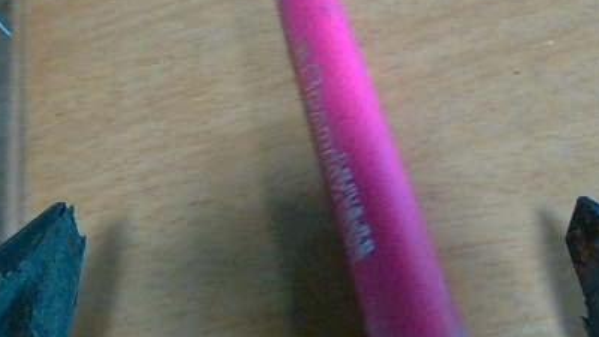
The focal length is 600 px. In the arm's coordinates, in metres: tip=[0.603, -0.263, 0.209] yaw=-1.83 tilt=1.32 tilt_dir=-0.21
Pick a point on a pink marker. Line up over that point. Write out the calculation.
Pink marker: pixel (358, 168)
Spot straight below the gripper: (323, 299)
Offset right in the image ≈ 0.010 m
Offset up in the image ≈ 0.017 m
Image right, in the arm's axes = (cos(yaw), sin(yaw)) = (cos(-1.83), sin(-1.83)) = (-0.256, -0.967)
Image up, in the arm's axes = (-sin(yaw), cos(yaw)) = (0.967, -0.256)
Move = offset right × image right + offset up × image up = 0.010 × (-0.256, -0.967) + 0.017 × (0.967, -0.256) = (0.014, -0.014) m
Goal = tip + move = (0.603, -0.263) + (0.014, -0.014) = (0.617, -0.277) m
Distance to move = √(0.014² + (-0.014)²) = 0.01980 m
Already lined up (within 0.02 m)? 0.01980 < 0.02, so yes
